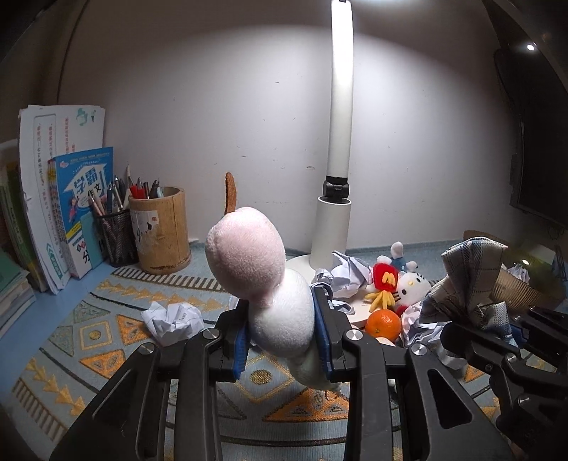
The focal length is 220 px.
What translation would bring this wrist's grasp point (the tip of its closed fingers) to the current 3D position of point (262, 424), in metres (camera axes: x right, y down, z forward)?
(-0.020, 0.134, 0.015)

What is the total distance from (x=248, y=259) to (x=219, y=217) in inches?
15.20

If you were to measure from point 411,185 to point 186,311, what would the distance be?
0.473 meters

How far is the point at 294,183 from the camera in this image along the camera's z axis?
16.22 inches

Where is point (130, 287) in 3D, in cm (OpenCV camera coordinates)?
(-27.9, 8.9, 32.0)

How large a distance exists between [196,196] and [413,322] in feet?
1.439

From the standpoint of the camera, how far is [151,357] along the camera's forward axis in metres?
0.060

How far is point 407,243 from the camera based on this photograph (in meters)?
0.454

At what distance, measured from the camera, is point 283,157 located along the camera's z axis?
39.4 cm

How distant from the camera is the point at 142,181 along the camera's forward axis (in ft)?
1.339

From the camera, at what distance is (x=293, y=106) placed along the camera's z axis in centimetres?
35.7

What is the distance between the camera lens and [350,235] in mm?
448

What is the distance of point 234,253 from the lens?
79 millimetres

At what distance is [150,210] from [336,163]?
1.017 ft

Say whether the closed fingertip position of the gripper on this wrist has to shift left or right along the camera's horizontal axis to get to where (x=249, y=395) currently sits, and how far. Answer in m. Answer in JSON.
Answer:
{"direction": "left", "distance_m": 0.035}

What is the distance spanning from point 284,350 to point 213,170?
39.3 cm

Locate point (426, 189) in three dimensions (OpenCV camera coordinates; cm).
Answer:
(31.5, -10.9, 40.7)

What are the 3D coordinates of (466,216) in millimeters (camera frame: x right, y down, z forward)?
(476, -58, 426)

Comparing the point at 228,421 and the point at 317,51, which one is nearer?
the point at 228,421

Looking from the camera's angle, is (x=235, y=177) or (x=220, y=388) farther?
(x=235, y=177)

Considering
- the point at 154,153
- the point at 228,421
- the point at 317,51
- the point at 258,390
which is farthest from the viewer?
the point at 154,153

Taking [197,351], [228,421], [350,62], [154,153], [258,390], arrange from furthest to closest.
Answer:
[154,153] → [350,62] → [258,390] → [228,421] → [197,351]

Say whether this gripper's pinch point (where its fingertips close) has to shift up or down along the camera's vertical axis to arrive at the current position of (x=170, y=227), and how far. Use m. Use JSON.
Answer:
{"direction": "up", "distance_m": 0.053}

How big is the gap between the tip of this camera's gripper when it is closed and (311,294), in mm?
23

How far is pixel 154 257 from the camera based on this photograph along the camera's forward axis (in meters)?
0.352

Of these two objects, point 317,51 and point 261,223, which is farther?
point 317,51

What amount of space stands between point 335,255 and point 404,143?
11.30 inches
